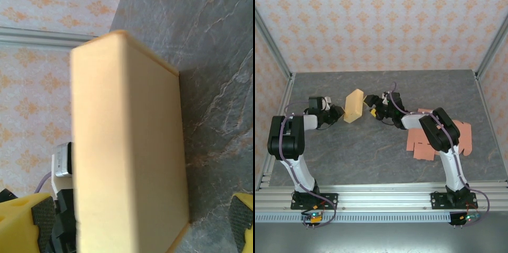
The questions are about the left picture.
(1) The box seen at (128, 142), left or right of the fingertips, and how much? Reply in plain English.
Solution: Close to 0.8 cm left.
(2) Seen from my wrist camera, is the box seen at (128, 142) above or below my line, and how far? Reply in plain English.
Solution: The box seen at (128, 142) is 0.6 cm up.
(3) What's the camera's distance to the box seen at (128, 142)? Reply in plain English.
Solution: Around 12.9 cm.
